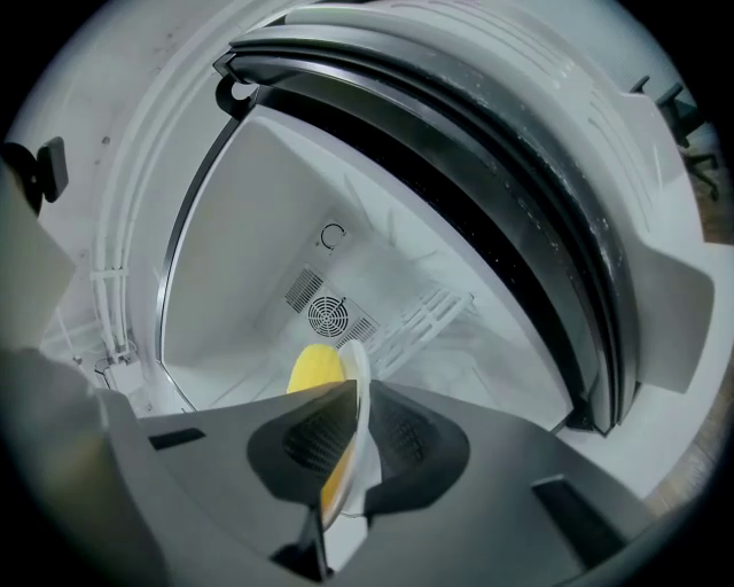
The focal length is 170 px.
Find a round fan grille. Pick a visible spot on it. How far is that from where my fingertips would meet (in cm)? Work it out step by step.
Where the fingertips would meet: pixel (352, 374), depth: about 10.7 cm
Round fan grille: pixel (327, 312), depth: about 33.6 cm
Forward = object depth - fingertip depth = 33.6 - 10.7 = 22.9 cm
Right of the fingertips: about -6.4 cm
Down from the fingertips: about -1.5 cm
Distance = sqrt(forward^2 + right^2 + down^2) = sqrt(22.9^2 + (-6.4)^2 + (-1.5)^2) = 23.8 cm
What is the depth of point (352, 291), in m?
0.321
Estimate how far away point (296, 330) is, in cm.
35.6
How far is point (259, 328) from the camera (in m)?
0.375
